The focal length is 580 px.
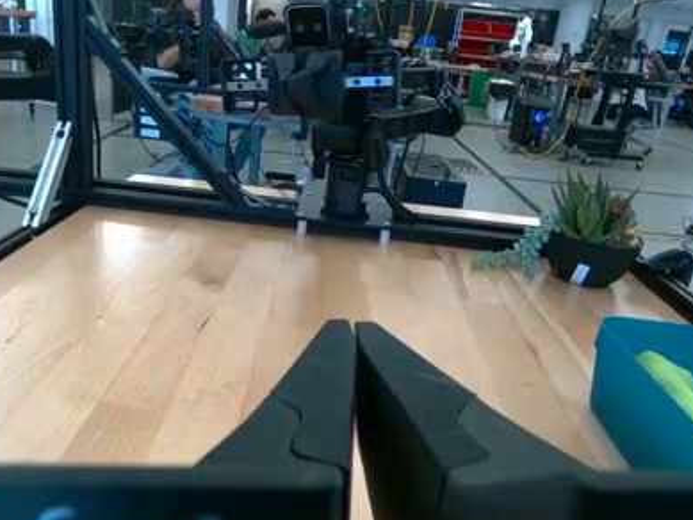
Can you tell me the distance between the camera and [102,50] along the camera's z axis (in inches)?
27.66

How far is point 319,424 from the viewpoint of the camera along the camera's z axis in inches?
2.63

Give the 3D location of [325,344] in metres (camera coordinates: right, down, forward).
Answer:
(-0.004, 0.014, 0.094)

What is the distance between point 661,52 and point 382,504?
5.326m

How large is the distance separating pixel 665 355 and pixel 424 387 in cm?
44.5

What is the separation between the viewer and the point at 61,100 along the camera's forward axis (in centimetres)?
72.6

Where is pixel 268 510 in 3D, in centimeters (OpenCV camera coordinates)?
(-0.5, 1.5, 3.3)

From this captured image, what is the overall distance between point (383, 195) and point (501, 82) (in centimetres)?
424.8

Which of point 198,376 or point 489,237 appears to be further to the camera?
point 489,237

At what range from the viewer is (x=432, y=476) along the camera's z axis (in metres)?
0.063

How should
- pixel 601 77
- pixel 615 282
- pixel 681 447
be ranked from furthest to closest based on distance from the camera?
pixel 601 77
pixel 615 282
pixel 681 447

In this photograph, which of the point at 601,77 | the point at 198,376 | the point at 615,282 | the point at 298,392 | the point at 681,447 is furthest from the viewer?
the point at 601,77

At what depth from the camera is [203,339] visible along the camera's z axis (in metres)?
0.481

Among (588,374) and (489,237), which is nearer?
(588,374)

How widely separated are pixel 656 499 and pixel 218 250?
666 mm

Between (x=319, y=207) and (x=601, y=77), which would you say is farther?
(x=601, y=77)

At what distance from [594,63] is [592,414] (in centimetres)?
468.4

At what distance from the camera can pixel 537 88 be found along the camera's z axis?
4.625 metres

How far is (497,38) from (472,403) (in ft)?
16.260

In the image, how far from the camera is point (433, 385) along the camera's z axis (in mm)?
80

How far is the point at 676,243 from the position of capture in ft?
11.792

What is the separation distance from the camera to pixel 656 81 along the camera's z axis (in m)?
4.586

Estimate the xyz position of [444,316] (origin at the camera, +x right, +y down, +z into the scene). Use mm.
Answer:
(97, 57, 592)
